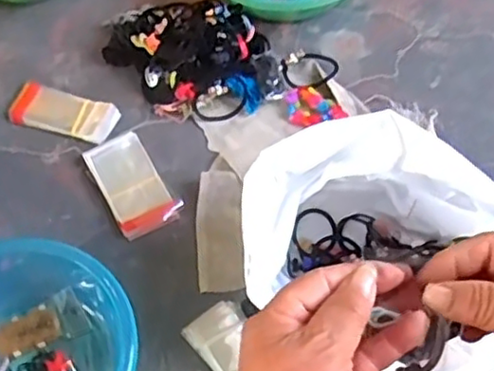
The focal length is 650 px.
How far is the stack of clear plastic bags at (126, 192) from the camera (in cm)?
72.5
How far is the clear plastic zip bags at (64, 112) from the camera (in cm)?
77.4
